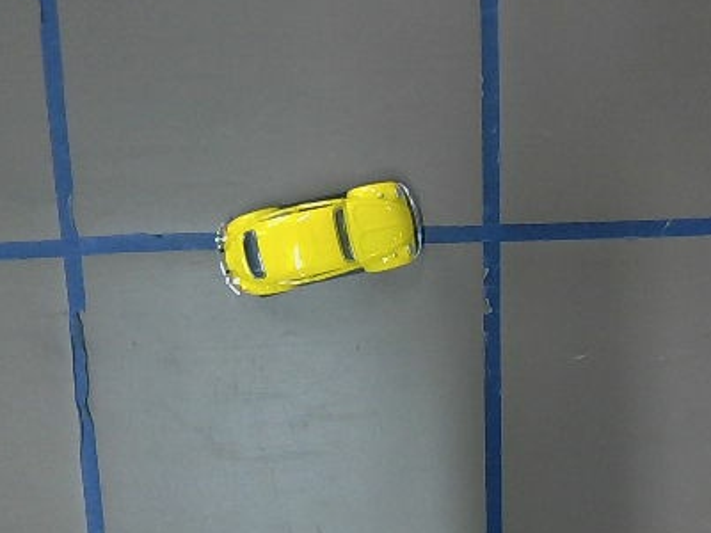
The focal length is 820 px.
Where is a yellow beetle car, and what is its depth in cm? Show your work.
Position in the image: (278, 251)
Edge pixels: (221, 260), (421, 218)
Size in pixels = √((421 − 221)² + (260 − 218)²) = 204 px
Actual size ≈ 11.6 cm
Distance from the camera = focal length × actual size / size in pixels = 820 × 11.6 / 204 = 46.6 cm
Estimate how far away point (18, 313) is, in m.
0.477
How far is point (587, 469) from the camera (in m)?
0.499
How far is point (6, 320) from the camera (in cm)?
47.7
